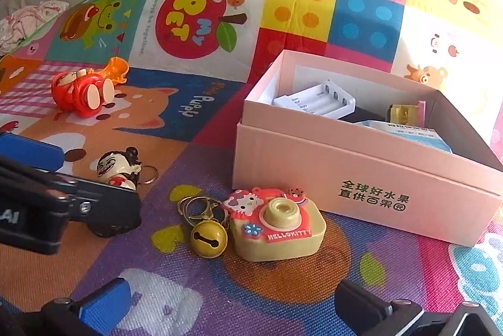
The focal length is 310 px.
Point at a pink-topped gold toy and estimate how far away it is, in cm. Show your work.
Pixel: (272, 224)
Edge pixels: (230, 228), (322, 216)
Apparent size = √((322 - 230)² + (228 - 216)²) = 93 px
Physical size ≈ 5.6 cm
Distance from the camera = focal length × physical size / apparent size = 310 × 5.6 / 93 = 18.7 cm
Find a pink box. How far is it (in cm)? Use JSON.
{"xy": [429, 191], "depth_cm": 17.8}
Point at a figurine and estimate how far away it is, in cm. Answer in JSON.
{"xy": [83, 91], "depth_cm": 28.2}
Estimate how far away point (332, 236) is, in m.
0.198
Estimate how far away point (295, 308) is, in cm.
15.6
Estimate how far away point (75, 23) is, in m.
0.462
